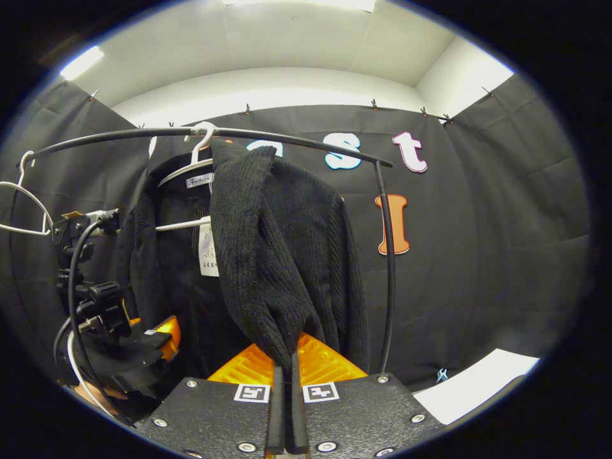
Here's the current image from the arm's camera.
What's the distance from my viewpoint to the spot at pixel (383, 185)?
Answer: about 19.0 in
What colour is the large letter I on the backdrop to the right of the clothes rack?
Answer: Orange
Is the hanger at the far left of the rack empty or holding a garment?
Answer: The hanger at the far left is empty.
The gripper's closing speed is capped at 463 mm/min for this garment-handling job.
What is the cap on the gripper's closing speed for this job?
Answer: 463 mm/min
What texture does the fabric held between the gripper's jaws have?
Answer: It has a ribbed texture with fine raised lines.
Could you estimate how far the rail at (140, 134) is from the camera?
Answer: about 9.2 in
